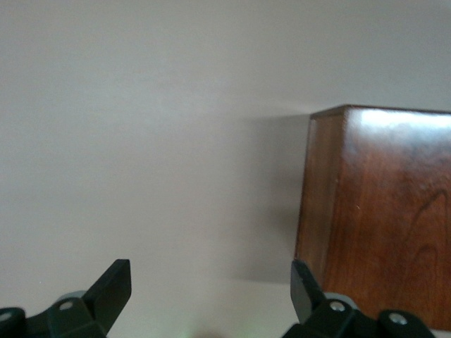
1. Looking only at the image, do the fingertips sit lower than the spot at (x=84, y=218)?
Yes.
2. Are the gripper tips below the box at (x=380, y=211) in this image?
Yes.
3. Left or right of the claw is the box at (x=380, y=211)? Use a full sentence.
The box at (x=380, y=211) lies to the gripper's right.
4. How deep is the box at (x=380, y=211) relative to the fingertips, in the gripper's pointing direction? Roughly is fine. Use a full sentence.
For the fingertips to be even with the box at (x=380, y=211), the arm must advance 0.25 metres.
